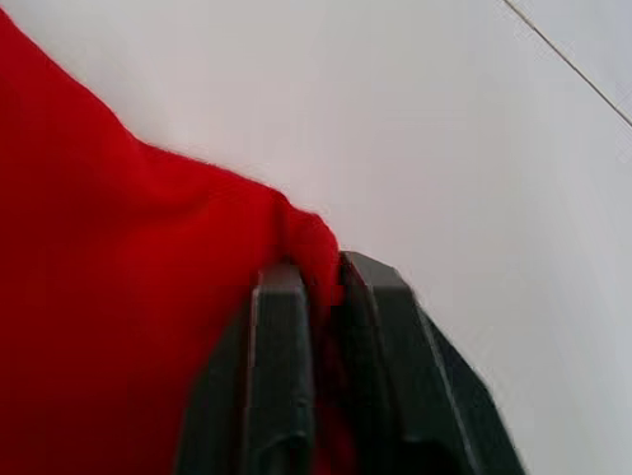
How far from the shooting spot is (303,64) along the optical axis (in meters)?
0.119

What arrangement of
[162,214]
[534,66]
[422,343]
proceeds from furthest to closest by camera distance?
[534,66], [162,214], [422,343]

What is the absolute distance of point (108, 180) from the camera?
0.293 feet

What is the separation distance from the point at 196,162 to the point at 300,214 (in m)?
0.024

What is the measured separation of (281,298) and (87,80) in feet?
0.200

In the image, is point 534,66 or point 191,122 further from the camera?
point 534,66

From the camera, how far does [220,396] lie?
6.4cm

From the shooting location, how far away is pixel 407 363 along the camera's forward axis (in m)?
0.064

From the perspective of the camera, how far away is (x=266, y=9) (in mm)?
119

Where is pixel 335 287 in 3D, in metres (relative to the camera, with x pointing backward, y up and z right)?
(-0.083, -0.008, 0.003)

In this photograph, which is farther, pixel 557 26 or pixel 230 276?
pixel 557 26

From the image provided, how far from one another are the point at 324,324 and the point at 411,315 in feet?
0.056

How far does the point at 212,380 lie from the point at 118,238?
1.49 inches

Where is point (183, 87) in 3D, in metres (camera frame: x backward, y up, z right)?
(-0.103, 0.032, -0.028)

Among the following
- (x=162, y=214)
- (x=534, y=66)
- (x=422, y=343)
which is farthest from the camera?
(x=534, y=66)

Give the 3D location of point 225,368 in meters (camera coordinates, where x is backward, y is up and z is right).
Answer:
(-0.067, -0.018, -0.012)

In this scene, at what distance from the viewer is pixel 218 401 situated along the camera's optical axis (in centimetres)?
6.3

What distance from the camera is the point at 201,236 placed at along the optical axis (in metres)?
0.096

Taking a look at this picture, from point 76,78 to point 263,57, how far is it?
0.042 meters

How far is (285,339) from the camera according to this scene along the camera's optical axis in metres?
0.068

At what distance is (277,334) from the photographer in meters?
0.068

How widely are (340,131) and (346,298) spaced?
5.1 cm
